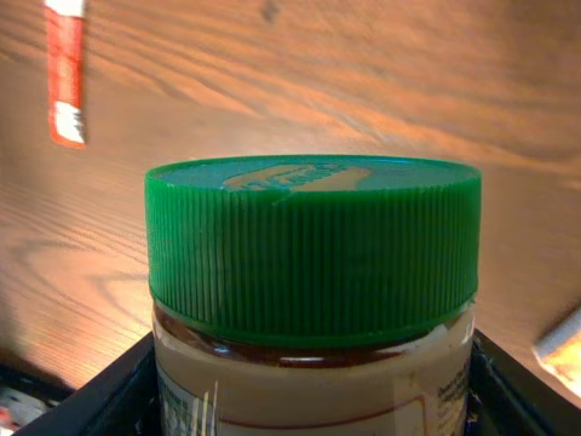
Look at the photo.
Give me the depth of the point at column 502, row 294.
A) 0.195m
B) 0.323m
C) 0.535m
B
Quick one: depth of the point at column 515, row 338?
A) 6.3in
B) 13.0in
B
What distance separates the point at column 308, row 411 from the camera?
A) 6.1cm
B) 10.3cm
A
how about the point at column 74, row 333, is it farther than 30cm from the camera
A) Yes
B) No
A
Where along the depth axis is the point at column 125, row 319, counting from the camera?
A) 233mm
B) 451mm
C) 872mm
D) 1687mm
B
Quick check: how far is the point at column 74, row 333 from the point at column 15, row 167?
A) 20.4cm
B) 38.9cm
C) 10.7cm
A
